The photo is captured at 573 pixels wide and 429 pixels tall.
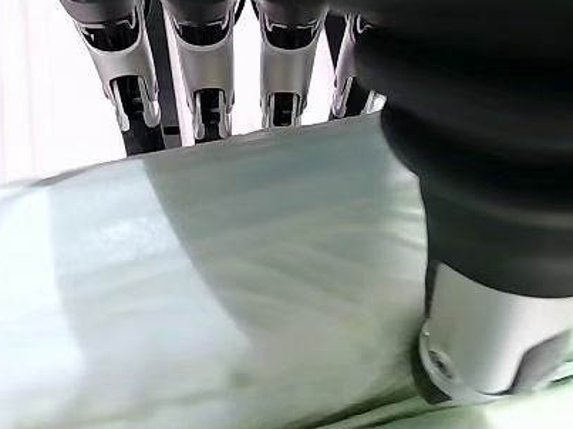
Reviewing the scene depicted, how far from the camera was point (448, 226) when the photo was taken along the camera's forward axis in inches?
2.72

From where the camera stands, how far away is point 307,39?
11.8 cm

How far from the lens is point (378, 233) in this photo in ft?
0.329

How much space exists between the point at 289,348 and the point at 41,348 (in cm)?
5.4

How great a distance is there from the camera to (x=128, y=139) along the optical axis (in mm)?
153

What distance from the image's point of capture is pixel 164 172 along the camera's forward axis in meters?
0.111

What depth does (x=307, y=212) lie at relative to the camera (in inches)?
3.97

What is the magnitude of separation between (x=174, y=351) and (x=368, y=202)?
0.179ft

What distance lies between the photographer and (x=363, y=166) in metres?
0.110

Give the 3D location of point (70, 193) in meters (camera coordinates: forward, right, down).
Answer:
(0.109, -0.055, -0.005)

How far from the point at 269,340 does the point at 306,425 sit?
3.6 centimetres

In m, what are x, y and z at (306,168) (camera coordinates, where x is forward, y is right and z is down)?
(0.110, 0.005, -0.011)

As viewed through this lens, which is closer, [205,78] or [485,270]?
[485,270]

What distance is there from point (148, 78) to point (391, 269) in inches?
3.37

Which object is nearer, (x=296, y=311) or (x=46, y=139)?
(x=296, y=311)

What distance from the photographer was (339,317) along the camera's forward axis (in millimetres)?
99

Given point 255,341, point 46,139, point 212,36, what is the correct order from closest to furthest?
point 255,341
point 212,36
point 46,139

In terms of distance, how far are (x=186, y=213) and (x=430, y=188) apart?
0.197 feet

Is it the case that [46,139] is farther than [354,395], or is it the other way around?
[46,139]

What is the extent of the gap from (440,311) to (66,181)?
0.094m

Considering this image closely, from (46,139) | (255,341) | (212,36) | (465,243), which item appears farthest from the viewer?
(46,139)

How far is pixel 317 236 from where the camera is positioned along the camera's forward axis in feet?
0.324

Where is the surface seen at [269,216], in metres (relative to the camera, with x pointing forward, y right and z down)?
(0.102, -0.004, 0.001)
